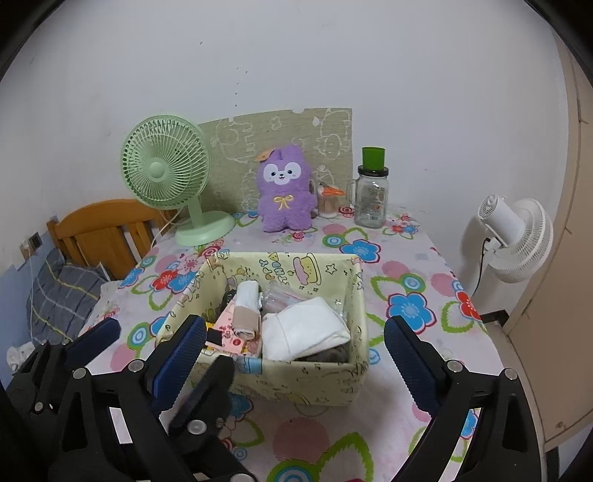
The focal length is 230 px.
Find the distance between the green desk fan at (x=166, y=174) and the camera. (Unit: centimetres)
38 centimeters
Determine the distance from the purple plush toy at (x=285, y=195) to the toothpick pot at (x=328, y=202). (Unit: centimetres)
11 centimeters
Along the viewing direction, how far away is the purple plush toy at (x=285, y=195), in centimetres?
51 centimeters
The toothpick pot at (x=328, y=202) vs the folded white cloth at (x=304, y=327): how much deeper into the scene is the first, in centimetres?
34 centimeters
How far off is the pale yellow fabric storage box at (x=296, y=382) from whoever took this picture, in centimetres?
17 centimeters
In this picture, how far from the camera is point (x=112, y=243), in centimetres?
72 centimeters
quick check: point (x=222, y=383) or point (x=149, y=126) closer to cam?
point (x=222, y=383)
